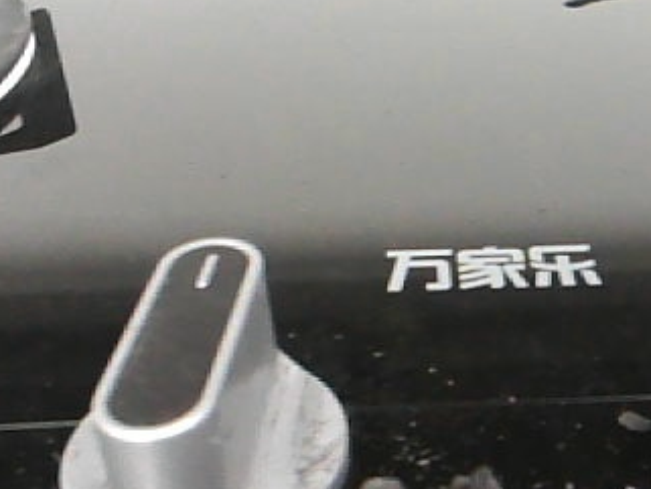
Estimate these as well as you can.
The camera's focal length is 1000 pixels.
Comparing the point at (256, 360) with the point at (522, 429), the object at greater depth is the point at (522, 429).
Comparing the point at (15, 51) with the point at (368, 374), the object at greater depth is the point at (15, 51).
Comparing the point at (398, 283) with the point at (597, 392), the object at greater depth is the point at (398, 283).
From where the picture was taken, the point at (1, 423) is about 19.7 cm away.
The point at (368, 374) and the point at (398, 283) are 3.2 cm apart.
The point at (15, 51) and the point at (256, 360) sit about 21.0 cm from each other.
